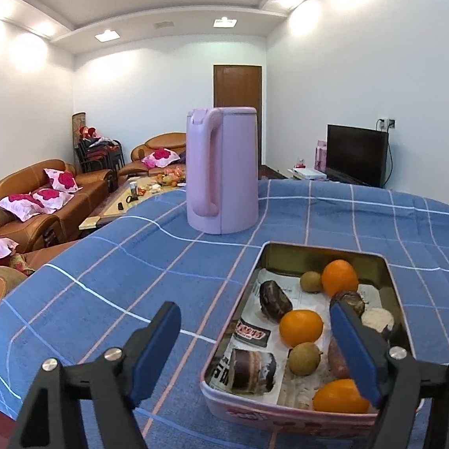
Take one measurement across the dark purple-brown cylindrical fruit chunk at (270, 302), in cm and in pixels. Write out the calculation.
True size ≈ 2.8 cm
Edges: (261, 309), (284, 292)
Apparent size = √((284 − 261)² + (309 − 292)²) = 29 px
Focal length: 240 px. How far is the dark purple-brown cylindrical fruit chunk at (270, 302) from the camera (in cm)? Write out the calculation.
Distance = focal length × true size ÷ apparent size = 240 × 2.8 ÷ 29 = 23.2 cm
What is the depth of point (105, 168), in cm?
309.0
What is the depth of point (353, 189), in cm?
46.7
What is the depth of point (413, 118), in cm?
121.2
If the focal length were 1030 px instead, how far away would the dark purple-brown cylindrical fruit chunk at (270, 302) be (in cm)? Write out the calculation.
Distance = focal length × true size ÷ apparent size = 1030 × 2.8 ÷ 29 = 99.4 cm
